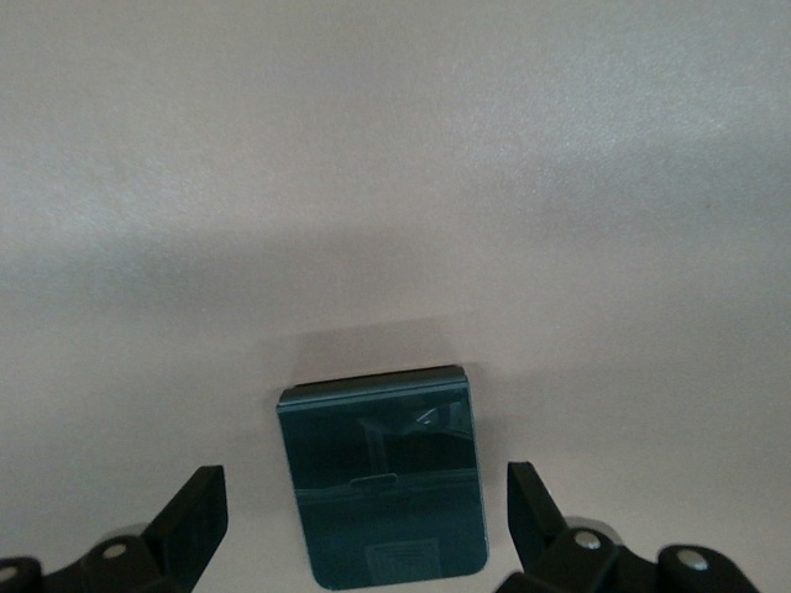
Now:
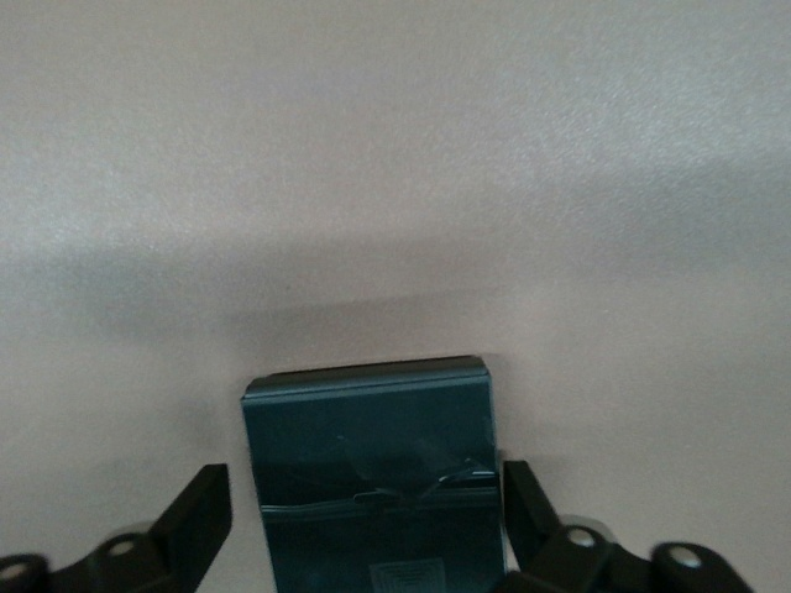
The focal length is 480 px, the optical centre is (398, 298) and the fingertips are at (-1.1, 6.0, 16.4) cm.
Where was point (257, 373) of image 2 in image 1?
[286, 384]
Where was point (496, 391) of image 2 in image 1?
[474, 392]
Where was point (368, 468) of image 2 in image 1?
[375, 458]
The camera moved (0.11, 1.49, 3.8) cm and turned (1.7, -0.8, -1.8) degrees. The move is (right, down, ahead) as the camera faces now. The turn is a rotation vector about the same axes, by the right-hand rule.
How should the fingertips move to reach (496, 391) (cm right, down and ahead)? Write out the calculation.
Match in image 1: (474, 392)
Lens distortion: small
With the camera's turn undone = (474, 392) rotated by (-1.7, 0.8, 1.8) degrees = (478, 410)
Disparity in y = 410 − 391 = 19 px
Pixels from centre = 410 − 298 = 112 px
Depth = (focal length × move down − pixels from centre × move ahead) / disparity = (480 × 1.49 − 112 × 3.8) / 19 = (715.2 − 425.6) / 19 = 289.6 / 19 = 15.2 cm
Right of the camera = (x − centre x) × depth / focal length = (496 − 398) × 15.2 / 480 = 3.1 cm
Down from the camera = (y − centre y) × depth / focal length = (391 − 298) × 15.2 / 480 = 2.9 cm
From the fingertips = (right, down, depth) − fingertips = (3.1, 2.9, 15.2) − (-1.1, 6.0, 16.4) = (4.2, -3.1, -1.2) cm
Between the fingers? no
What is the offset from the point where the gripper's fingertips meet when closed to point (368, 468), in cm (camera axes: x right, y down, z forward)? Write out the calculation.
Match in image 1: (375, 458)
Lens distortion: small
With the camera's turn undone = (375, 458) rotated by (-1.7, 0.8, 1.8) degrees = (376, 473)
Disparity in x = 376 − 368 = 8 px, too small to triangulate
Depth ≈ 13.6 cm
Right of the camera = (x − centre x) × depth / focal length = (368 − 398) × 13.6 / 480 = -0.8 cm
Down from the camera = (y − centre y) × depth / focal length = (468 − 298) × 13.6 / 480 = 4.8 cm
From the fingertips = (right, down, depth) − fingertips = (-0.8, 4.8, 13.6) − (-1.1, 6.0, 16.4) = (0.3, -1.2, -2.8) cm
Between the fingers? maybe
